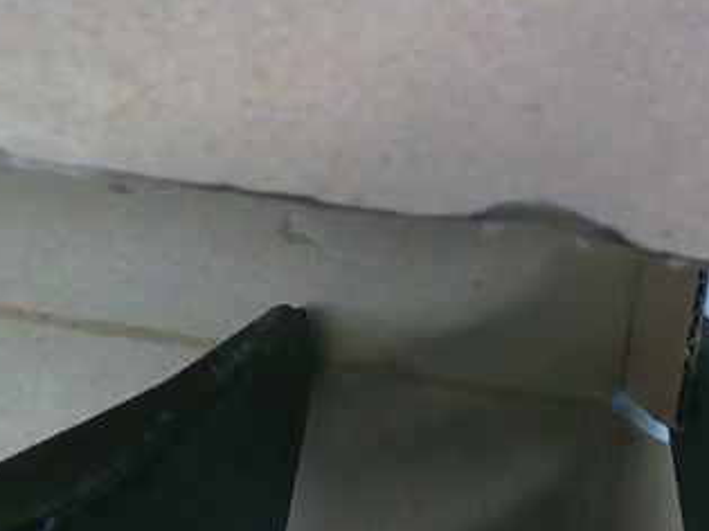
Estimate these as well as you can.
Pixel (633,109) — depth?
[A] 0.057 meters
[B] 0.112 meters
[A]
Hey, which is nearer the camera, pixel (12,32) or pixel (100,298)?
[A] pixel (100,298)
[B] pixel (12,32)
[B]
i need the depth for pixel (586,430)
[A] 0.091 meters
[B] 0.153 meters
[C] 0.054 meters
[B]
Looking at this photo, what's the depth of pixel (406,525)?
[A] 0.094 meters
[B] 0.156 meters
[B]
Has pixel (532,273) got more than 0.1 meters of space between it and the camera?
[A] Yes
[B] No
[A]
